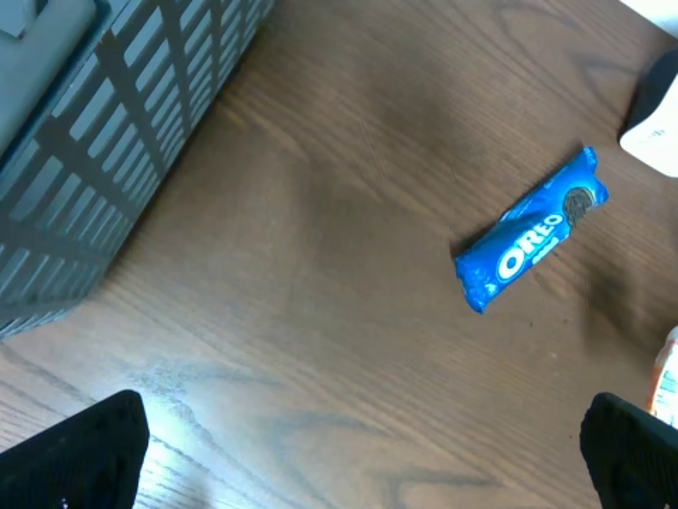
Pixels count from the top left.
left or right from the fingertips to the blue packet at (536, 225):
Right.
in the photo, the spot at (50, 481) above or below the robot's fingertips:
Below.
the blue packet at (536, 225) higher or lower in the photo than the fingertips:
Higher.
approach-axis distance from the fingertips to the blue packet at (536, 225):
31 cm.
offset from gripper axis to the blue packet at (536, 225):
Right: 16 cm; down: 8 cm.
